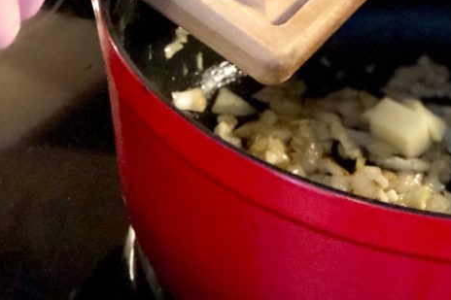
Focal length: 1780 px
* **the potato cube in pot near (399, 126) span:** 2.9cm
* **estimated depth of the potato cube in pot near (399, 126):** 75.0cm
